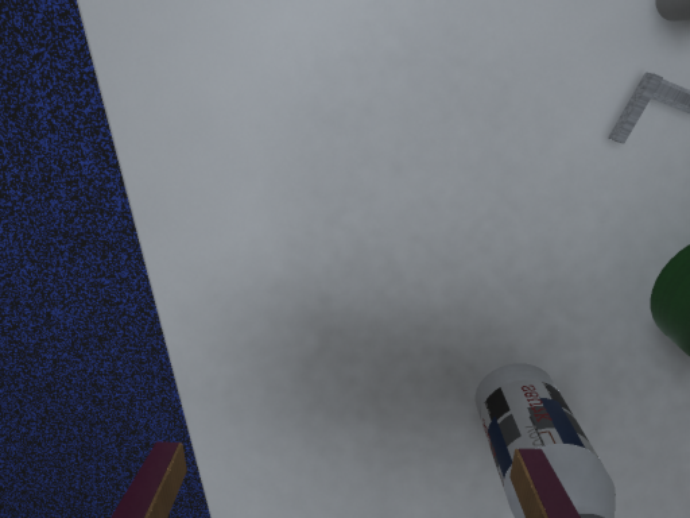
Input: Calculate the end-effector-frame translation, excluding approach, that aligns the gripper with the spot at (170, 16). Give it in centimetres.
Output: Left by 8.0 cm, up by 12.4 cm.
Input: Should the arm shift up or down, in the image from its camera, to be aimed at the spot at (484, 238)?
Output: Up.
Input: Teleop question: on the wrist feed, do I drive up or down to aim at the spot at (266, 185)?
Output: Up.
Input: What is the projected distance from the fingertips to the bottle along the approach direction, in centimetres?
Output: 8.0 cm.
